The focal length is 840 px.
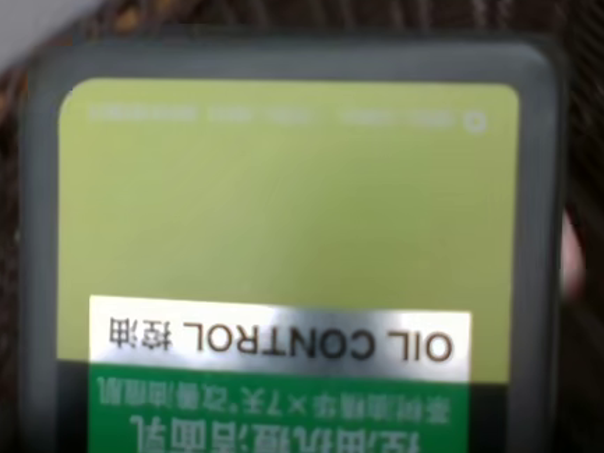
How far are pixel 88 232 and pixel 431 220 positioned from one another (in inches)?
1.78

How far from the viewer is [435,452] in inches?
4.36

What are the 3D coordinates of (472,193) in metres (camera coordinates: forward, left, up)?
(0.110, -0.022, 0.004)

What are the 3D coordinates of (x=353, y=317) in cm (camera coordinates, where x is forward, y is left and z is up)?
(11.1, -0.7, -1.2)

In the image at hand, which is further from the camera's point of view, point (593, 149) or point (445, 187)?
point (593, 149)

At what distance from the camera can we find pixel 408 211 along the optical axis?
110 millimetres

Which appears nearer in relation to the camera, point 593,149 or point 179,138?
point 179,138

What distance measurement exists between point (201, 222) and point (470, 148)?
3.6 centimetres

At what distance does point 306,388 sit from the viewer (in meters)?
0.111

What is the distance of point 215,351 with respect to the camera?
11.1 cm

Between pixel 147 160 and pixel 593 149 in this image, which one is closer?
pixel 147 160

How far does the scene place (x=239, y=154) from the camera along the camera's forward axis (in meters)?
0.111

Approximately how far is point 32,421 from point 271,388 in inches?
1.28

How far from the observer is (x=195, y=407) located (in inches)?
4.39

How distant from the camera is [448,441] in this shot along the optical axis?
111 mm

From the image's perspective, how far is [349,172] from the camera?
0.362ft
